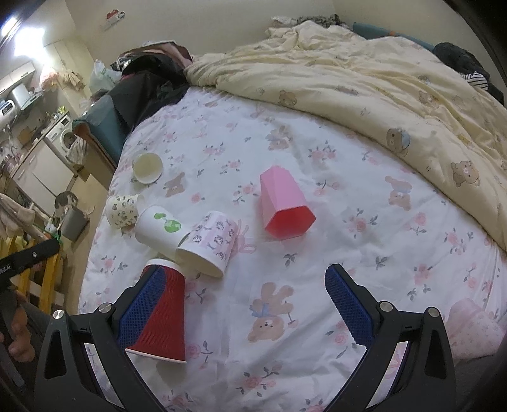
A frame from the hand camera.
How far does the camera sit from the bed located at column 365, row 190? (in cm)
26.1 centimeters
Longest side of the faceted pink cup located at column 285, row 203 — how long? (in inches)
4.2 inches
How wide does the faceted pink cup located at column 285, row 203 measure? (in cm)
6.0 centimeters
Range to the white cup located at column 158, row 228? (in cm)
25.1 centimeters
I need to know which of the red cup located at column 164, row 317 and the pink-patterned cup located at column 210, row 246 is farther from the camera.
the pink-patterned cup
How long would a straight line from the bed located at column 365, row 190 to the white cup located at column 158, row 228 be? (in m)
0.311 meters
